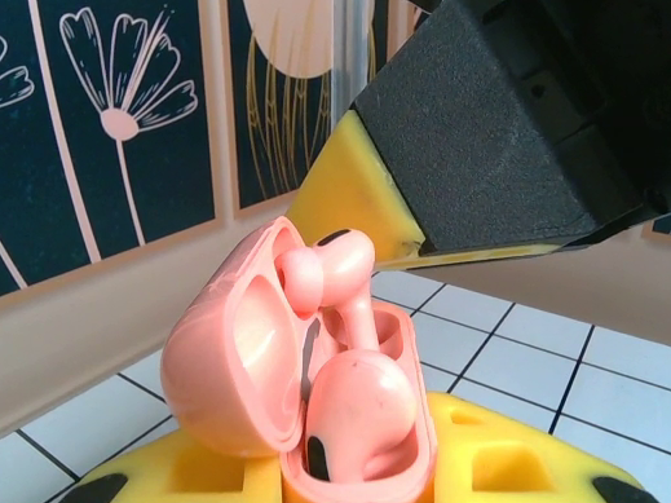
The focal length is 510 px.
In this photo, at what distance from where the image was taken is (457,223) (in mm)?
102

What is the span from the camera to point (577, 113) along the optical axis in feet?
0.352

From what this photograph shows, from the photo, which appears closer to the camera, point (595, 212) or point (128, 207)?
point (595, 212)

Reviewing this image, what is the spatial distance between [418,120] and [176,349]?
6.7 cm

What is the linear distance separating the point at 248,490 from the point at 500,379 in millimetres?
513

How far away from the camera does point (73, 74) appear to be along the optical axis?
468 mm

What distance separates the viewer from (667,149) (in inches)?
3.83

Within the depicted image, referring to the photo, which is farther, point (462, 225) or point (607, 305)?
point (607, 305)

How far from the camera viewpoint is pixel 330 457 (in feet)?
0.237

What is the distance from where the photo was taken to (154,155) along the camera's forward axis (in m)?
0.561

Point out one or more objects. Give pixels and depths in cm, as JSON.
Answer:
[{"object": "open pink charging case", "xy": [367, 489], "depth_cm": 6.8}]

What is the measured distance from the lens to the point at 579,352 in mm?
577

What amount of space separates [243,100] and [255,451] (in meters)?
0.626

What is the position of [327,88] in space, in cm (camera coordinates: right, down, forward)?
(-1.2, -25.3, 78.5)

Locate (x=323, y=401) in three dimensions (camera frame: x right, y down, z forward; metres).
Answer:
(-0.002, 0.021, 0.074)

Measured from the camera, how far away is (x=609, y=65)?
0.103 meters

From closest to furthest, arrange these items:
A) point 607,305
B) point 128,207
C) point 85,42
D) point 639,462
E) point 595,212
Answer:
point 595,212, point 639,462, point 85,42, point 128,207, point 607,305

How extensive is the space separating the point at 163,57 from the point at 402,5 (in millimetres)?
366
